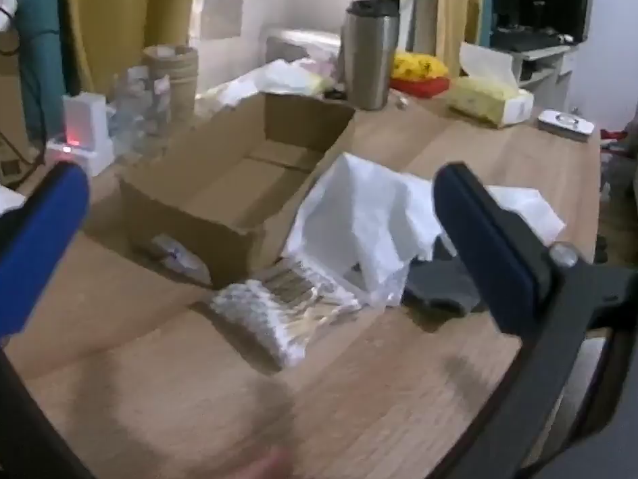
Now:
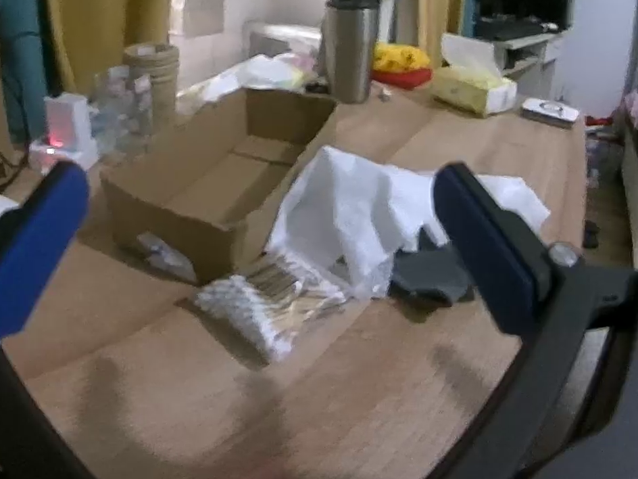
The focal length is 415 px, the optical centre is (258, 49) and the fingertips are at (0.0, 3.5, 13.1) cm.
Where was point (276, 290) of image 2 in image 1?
[292, 296]
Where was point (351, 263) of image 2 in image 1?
[366, 271]
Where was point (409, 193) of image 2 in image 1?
[427, 202]
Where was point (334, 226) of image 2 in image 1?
[351, 234]
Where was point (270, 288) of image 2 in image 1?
[286, 293]
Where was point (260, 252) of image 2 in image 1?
[277, 257]
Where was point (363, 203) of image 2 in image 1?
[380, 212]
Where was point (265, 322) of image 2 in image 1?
[279, 327]
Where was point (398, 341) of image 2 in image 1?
[409, 350]
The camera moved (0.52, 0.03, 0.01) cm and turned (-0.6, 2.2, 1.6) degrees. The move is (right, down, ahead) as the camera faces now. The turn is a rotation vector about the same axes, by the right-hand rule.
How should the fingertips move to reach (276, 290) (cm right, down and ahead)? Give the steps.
In image 1: (292, 296)
Lens distortion: too large to triangulate
Estimated depth ≈ 22.8 cm
Right of the camera ≈ 1.2 cm
Down from the camera ≈ 15.1 cm
Offset = (right, down, depth) - fingertips = (1.2, 15.1, 22.8) - (0.0, 3.5, 13.1) = (1.2, 11.6, 9.7) cm
Between the fingers? no
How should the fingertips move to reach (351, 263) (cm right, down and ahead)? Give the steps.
In image 1: (366, 271)
Lens distortion: too large to triangulate
Estimated depth ≈ 26.2 cm
Right of the camera ≈ 6.7 cm
Down from the camera ≈ 15.2 cm
Offset = (right, down, depth) - fingertips = (6.7, 15.2, 26.2) - (0.0, 3.5, 13.1) = (6.7, 11.7, 13.1) cm
Between the fingers? no
